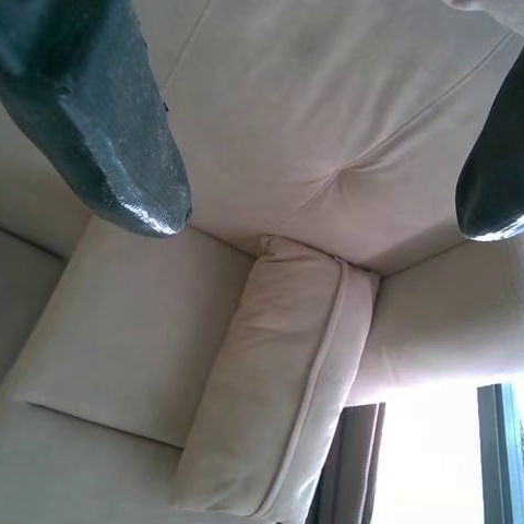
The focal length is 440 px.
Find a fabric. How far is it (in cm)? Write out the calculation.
Pixel: (120, 352)
Edges: (54, 294), (214, 355)
Size in the image = sqrt((214 - 54)^2 + (355 - 294)^2) = 171 px
Real size: about 31.9 cm
Distance = focal length * real size / size in the image = 440 * 31.9 / 171 = 82.1 cm
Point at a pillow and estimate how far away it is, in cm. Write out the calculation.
Pixel: (287, 359)
Edges: (213, 367), (340, 411)
Size in the image = sqrt((340 - 213)^2 + (411 - 367)^2) = 134 px
Real size: about 26.1 cm
Distance = focal length * real size / size in the image = 440 * 26.1 / 134 = 85.7 cm
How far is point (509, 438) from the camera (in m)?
1.00
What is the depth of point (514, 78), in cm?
8.1
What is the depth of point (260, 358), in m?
0.81
